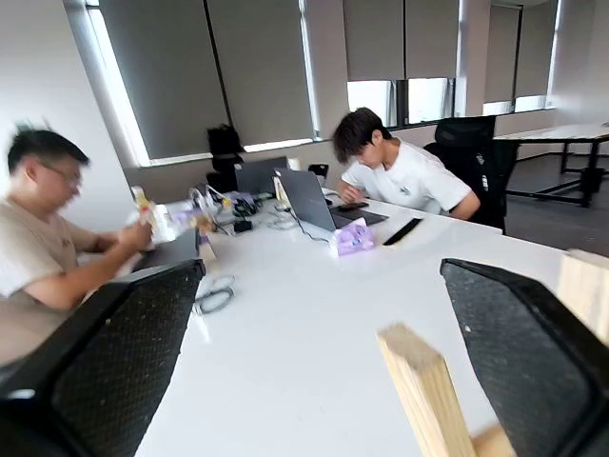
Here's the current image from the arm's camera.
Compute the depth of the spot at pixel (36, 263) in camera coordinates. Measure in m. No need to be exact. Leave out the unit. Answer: 0.74
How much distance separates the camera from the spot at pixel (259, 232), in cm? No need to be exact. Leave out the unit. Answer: 110
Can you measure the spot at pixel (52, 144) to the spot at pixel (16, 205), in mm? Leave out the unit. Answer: 200
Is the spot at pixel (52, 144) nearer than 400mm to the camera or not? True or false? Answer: false
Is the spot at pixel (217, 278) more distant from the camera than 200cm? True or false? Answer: false
